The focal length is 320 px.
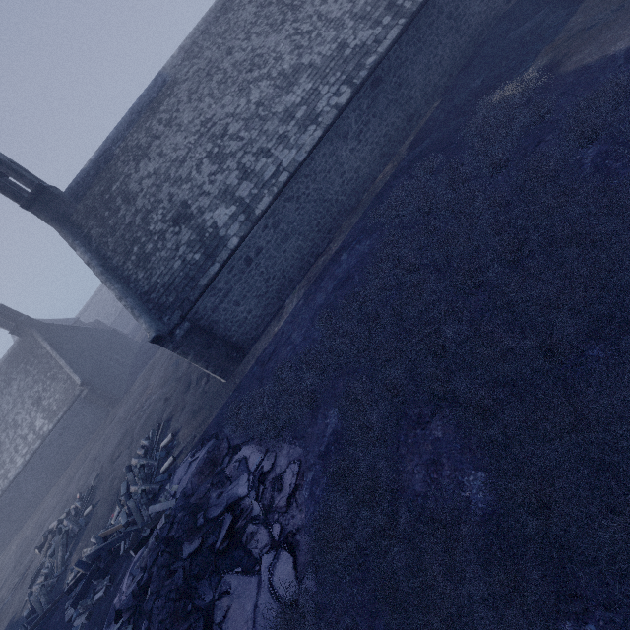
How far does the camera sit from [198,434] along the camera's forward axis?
1170cm

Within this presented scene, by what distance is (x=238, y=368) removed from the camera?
12.4 m

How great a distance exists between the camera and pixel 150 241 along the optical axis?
1248 centimetres

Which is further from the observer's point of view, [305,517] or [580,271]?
[305,517]

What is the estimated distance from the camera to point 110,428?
2314 cm

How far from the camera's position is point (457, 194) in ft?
26.9

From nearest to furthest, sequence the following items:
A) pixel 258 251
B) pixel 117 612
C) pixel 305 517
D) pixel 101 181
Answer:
pixel 305 517
pixel 117 612
pixel 258 251
pixel 101 181

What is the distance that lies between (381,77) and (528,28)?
5.01m

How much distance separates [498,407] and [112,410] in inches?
1191

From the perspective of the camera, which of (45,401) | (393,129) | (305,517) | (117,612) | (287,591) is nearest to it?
(287,591)

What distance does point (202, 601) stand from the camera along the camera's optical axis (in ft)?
20.1

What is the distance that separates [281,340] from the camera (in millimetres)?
11141

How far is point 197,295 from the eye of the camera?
1139cm

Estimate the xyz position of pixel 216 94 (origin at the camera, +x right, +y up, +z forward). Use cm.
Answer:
(-418, 933, 1330)

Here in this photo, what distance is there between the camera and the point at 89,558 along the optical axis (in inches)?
428

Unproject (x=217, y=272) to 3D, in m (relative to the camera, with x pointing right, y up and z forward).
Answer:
(-3.56, 1.56, 11.45)

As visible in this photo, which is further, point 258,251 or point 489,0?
point 489,0

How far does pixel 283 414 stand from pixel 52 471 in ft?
97.9

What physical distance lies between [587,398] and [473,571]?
2.38 m

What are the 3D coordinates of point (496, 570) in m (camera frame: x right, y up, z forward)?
(1.99, -2.80, 3.45)

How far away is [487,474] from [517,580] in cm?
108

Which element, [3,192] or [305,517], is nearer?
[305,517]

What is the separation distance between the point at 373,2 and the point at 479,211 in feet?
37.2
